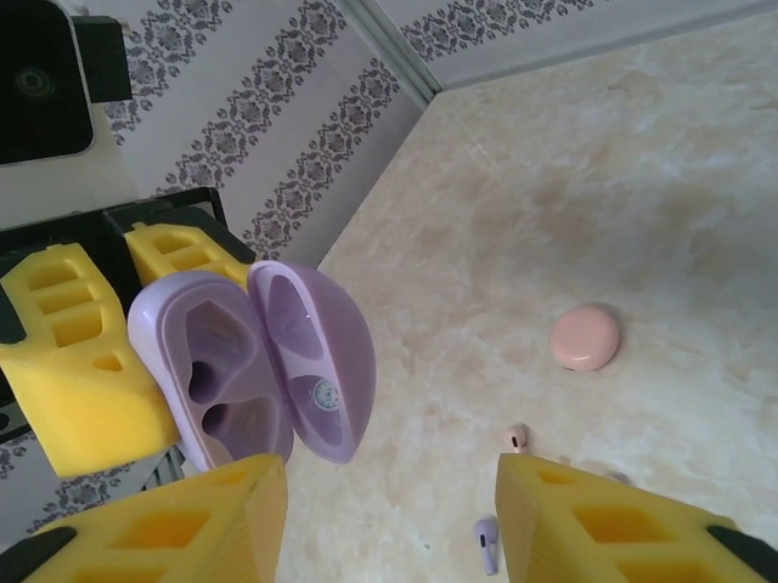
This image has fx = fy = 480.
> On the screen, which way vertically is the purple earbud at <489, 543> from the closed pink case at <587, 337>? Up or down?
Down
> Can you tell me which way the gripper should slide sideways to avoid the purple earbud at <489, 543>?
Left
> Hey, how would you shift the pinkish earbud at <517, 436> so it ends up where the purple earbud at <489, 543> is? Use the camera's left/right, up/down and forward/back.
2.4 cm to the left, then 6.5 cm down, then 2.3 cm back
> From the camera's viewpoint, is the gripper to the left of the closed pink case at <587, 337>?
Yes
